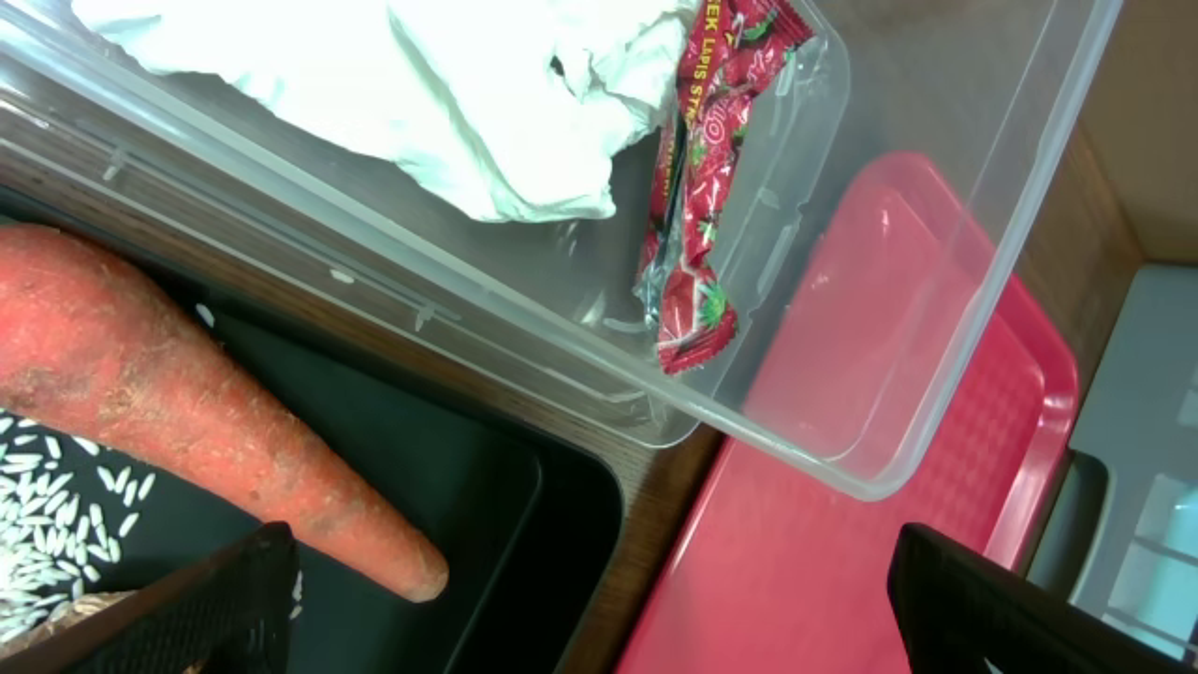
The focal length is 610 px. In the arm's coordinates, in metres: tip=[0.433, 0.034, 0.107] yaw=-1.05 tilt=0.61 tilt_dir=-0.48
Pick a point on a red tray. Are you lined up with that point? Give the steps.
Red tray: at (794, 545)
Where the gripper would land if it went straight down: (416, 399)
Error right in the picture ≈ 0.185 m
Error up in the picture ≈ -0.097 m
Picture right, in the arm's axes = (cos(yaw), sin(yaw)) = (cos(-1.05), sin(-1.05)) = (0.498, -0.867)
Picture up, in the arm's axes = (-sin(yaw), cos(yaw)) = (0.867, 0.498)
Move = error right × picture right + error up × picture up = 0.185 × (0.498, -0.867) + (-0.097) × (0.867, 0.498) = (0.008, -0.209) m
New position = tip + move = (0.433, 0.034) + (0.008, -0.209) = (0.441, -0.175) m
Length of the move = √(0.008² + (-0.209)²) = 0.209 m
Lined up (within 0.02 m)? 0.209 ≥ 0.02, so no
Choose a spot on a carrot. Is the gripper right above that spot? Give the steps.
Carrot: at (208, 450)
Where the gripper would land if it went straight down: (416, 399)
Error right in the picture ≈ -0.055 m
Error up in the picture ≈ 0.000 m
Picture right, in the arm's axes = (cos(yaw), sin(yaw)) = (cos(-1.05), sin(-1.05)) = (0.498, -0.867)
Picture up, in the arm's axes = (-sin(yaw), cos(yaw)) = (0.867, 0.498)
Move = error right × picture right + error up × picture up = -0.055 × (0.498, -0.867) + 0.000 × (0.867, 0.498) = (-0.027, 0.048) m
New position = tip + move = (0.433, 0.034) + (-0.027, 0.048) = (0.406, 0.082) m
Length of the move = √((-0.027)² + 0.048²) = 0.055 m
Lined up (within 0.02 m)? 0.055 ≥ 0.02, so no
